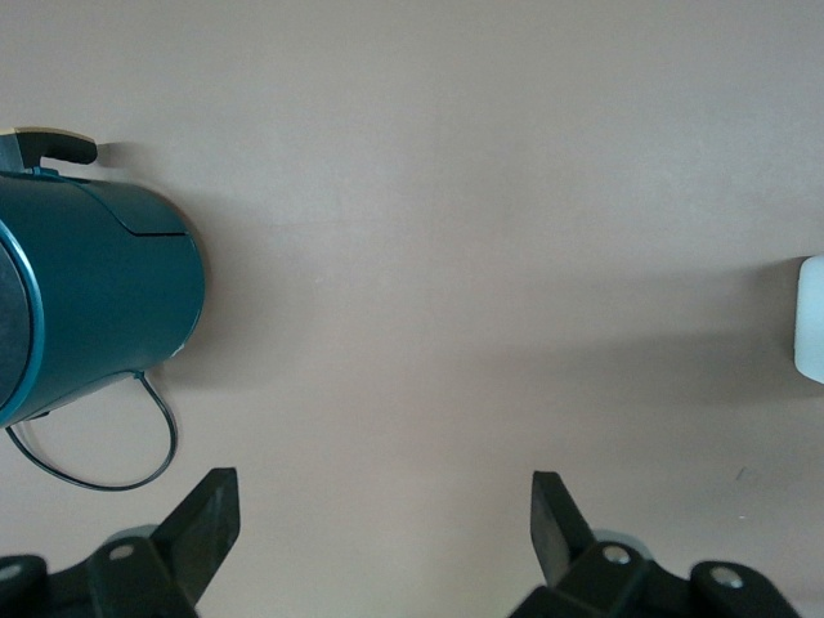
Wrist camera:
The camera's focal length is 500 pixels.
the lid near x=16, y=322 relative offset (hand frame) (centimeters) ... left: 28.2, up: 3.9 and forward: 20.1
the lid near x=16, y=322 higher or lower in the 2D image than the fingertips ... higher
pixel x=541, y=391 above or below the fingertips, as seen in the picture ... above
